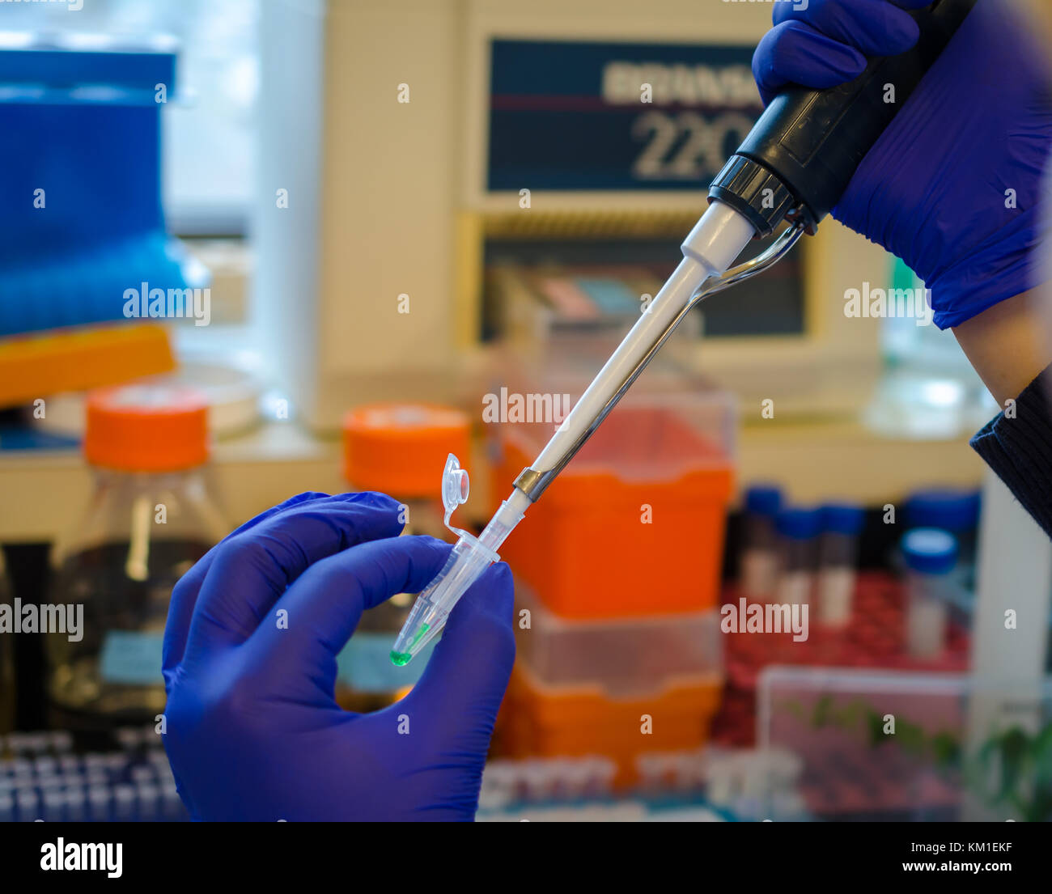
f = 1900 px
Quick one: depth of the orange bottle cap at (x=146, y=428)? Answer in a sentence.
The distance between the lens and the orange bottle cap at (x=146, y=428) is 797 mm.
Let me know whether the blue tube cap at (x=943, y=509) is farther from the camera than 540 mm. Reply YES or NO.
YES
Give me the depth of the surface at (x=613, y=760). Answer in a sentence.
Relative to the camera, the surface at (x=613, y=760) sits at a depth of 872 mm.
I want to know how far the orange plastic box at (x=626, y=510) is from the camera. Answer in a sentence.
The distance between the lens and the orange plastic box at (x=626, y=510) is 853 mm.
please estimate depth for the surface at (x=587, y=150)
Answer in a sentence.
The estimated depth of the surface at (x=587, y=150) from the camera is 910 mm.
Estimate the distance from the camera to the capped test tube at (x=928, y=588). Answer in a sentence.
Relative to the camera, the capped test tube at (x=928, y=588) sits at a depth of 911 mm.
